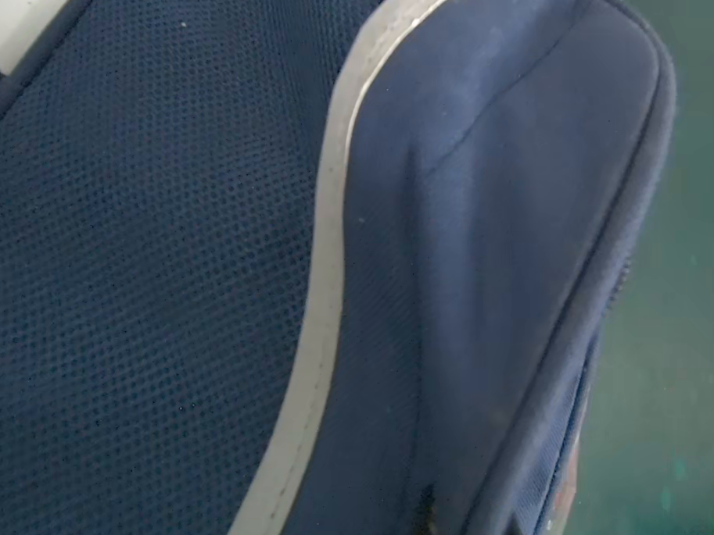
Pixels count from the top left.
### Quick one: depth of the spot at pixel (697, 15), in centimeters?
Roughly 48.0 centimeters

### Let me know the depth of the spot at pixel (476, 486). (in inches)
Roughly 3.2 inches

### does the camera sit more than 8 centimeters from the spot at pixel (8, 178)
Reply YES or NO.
YES

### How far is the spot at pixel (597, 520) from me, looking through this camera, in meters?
Roughly 0.353 meters

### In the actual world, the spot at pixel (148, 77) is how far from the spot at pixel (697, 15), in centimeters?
Roughly 57.2 centimeters

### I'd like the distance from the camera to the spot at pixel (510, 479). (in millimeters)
Roughly 79 millimeters

